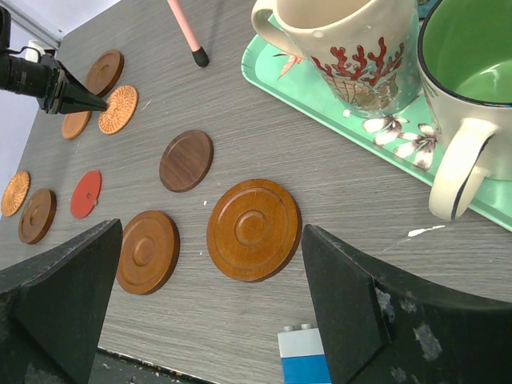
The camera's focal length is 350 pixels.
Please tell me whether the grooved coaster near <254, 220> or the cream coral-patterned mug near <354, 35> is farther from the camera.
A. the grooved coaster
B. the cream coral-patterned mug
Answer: A
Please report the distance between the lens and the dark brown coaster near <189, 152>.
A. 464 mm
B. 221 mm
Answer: A
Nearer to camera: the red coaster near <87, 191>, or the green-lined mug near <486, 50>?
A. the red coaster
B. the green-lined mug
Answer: B
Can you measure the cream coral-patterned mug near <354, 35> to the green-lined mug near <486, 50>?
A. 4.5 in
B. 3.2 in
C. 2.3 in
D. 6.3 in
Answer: A
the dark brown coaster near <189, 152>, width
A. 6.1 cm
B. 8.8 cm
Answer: B
